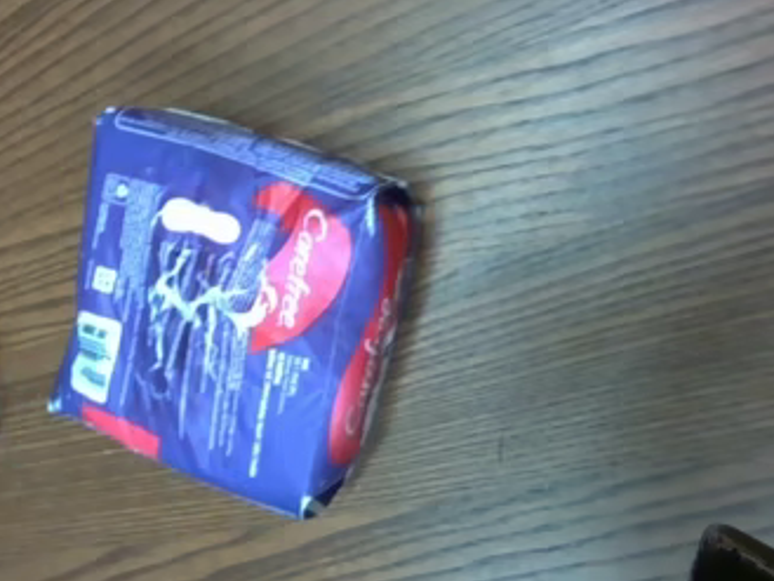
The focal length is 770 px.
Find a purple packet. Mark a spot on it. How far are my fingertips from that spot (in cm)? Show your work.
Where the fingertips would meet: at (313, 566), depth ≈ 9.5 cm
Purple packet: at (245, 234), depth ≈ 26.3 cm
Forward = object depth − fingertip depth = 26.3 − 9.5 = 16.8 cm
Right of the fingertips ≈ -2.4 cm
Down from the fingertips ≈ -5.3 cm
Straight-line distance = √(forward² + right² + down²) = √(16.8² + (-2.4)² + (-5.3)²) = 17.8 cm
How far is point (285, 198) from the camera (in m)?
0.259
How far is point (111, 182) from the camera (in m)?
0.284
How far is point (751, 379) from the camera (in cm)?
26.7
